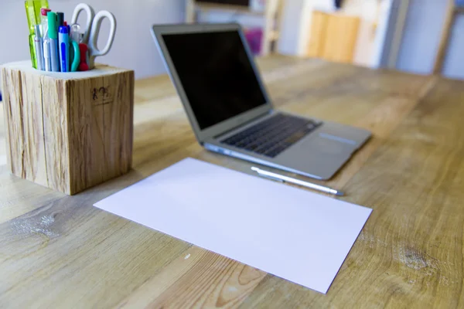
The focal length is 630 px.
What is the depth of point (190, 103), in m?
0.919
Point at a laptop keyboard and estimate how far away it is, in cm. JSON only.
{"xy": [272, 134], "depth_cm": 99.8}
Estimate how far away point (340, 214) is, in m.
0.782
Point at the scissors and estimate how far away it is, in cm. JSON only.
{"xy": [94, 31], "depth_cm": 78.4}
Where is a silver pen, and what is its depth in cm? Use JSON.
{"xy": [296, 181], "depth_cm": 84.9}
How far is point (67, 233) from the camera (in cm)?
69.1
